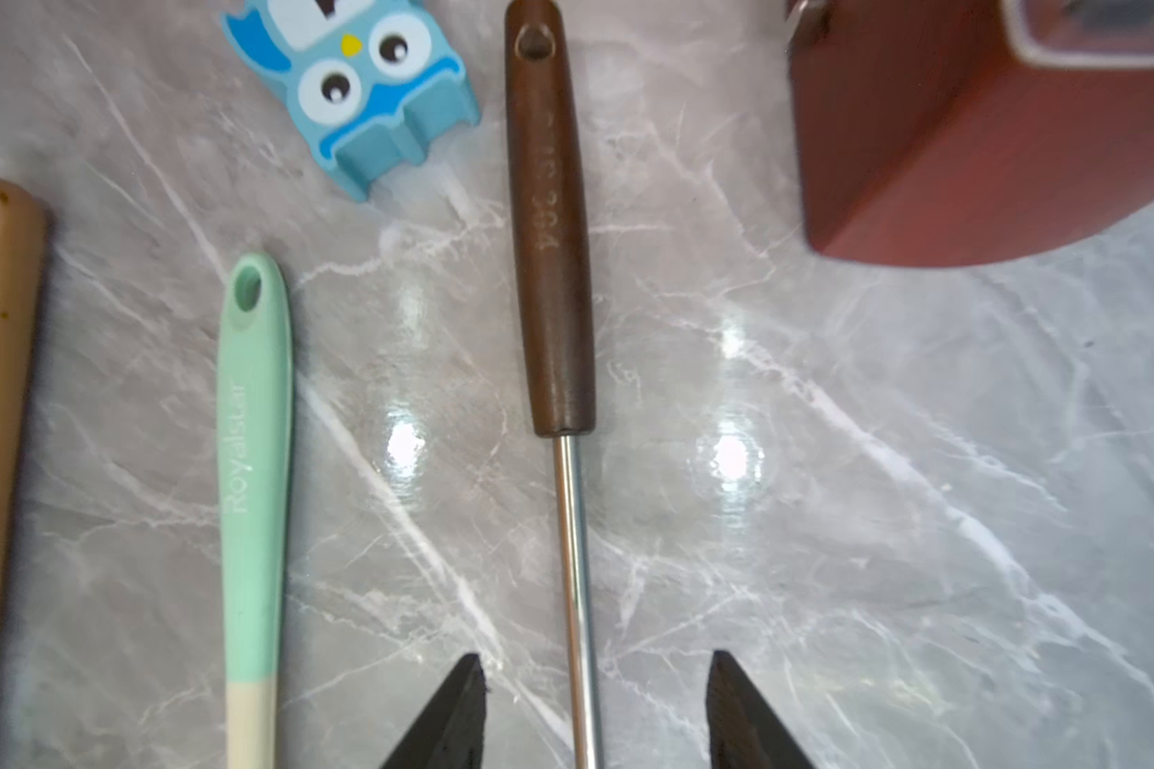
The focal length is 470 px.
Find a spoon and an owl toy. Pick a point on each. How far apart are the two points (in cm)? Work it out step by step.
Spoon: at (555, 365), depth: about 12.6 cm
Owl toy: at (356, 96), depth: about 12.9 cm
Gap across the image: about 8.9 cm
Depth gap = 12.9 - 12.6 = 0.3 cm
Total distance = sqrt(gap across the image^2 + depth gap^2) = sqrt(8.9^2 + 0.3^2) = 8.9 cm
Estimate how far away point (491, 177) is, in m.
0.147
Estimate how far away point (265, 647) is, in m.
0.129
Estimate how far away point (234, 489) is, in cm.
12.9
